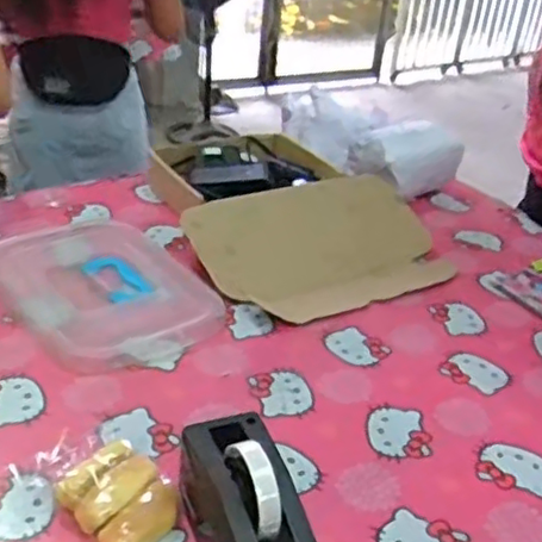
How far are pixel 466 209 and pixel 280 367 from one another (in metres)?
0.648

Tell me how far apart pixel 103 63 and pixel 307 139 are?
0.587 metres

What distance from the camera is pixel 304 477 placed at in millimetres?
747

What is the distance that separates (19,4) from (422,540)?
56.49 inches

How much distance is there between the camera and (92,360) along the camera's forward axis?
870 mm

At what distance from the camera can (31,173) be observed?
173.8cm

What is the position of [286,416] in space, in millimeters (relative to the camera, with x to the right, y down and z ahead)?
(18, 165, 829)

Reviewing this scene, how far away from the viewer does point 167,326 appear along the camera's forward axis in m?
0.933

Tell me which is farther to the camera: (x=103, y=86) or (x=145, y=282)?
(x=103, y=86)

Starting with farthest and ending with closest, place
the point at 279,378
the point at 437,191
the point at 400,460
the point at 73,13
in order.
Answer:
the point at 73,13
the point at 437,191
the point at 279,378
the point at 400,460

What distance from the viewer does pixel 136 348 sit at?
890 mm

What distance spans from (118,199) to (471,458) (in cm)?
74.1

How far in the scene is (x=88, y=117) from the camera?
1.748 metres

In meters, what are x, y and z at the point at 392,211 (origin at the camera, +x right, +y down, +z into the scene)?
(0.200, -0.097, 1.221)

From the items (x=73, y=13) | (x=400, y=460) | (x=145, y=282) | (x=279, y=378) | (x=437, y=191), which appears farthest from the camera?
(x=73, y=13)

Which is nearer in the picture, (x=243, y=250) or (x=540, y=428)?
(x=540, y=428)

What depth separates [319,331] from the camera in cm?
98.4

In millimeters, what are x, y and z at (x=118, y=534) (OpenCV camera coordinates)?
(-135, 233, 641)

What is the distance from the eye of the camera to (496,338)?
1.003 m

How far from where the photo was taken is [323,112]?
1423 millimetres

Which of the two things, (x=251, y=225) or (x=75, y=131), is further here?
(x=75, y=131)

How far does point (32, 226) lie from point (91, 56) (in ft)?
2.250

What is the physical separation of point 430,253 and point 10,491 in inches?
29.58
